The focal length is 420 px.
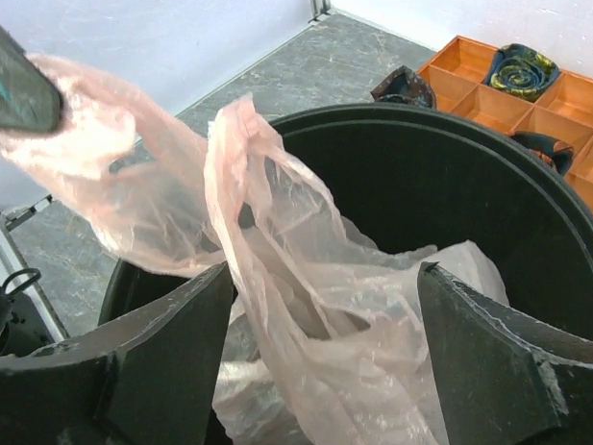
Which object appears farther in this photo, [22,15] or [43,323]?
[22,15]

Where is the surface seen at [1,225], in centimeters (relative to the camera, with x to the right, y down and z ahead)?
(-44.6, 0.4, 66.3)

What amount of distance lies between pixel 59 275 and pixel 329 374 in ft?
1.714

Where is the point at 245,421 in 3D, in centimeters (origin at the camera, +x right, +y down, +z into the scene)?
(-2.4, 9.5, 19.9)

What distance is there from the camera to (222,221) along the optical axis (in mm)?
142

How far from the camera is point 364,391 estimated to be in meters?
0.173

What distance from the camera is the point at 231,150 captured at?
0.154 meters

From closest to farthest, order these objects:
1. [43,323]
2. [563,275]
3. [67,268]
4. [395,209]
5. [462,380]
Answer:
1. [462,380]
2. [563,275]
3. [395,209]
4. [43,323]
5. [67,268]

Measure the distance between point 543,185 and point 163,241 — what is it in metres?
0.181

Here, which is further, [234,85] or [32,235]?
[234,85]

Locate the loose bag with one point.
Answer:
(308, 282)

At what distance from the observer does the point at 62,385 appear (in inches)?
2.21

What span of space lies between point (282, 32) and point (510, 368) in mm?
916

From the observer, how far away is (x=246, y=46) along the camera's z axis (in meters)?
0.841

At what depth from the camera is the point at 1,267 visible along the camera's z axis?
1.982 feet

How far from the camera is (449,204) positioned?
26.5 cm

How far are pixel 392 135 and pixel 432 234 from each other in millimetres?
81

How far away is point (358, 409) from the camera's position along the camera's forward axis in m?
0.171
